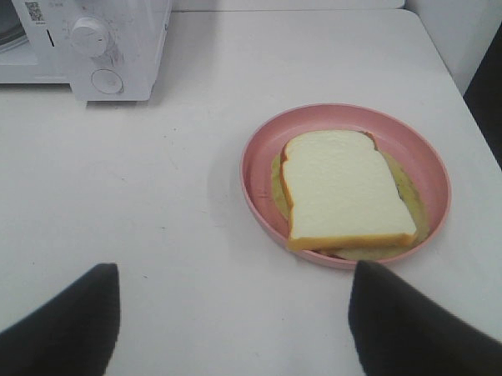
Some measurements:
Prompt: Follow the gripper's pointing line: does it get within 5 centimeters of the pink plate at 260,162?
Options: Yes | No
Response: No

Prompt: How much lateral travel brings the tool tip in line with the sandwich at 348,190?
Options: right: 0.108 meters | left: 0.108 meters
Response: right: 0.108 meters

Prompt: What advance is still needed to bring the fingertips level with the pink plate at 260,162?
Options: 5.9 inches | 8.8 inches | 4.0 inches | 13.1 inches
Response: 13.1 inches

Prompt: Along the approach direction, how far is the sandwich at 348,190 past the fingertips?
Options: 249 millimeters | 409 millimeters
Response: 249 millimeters

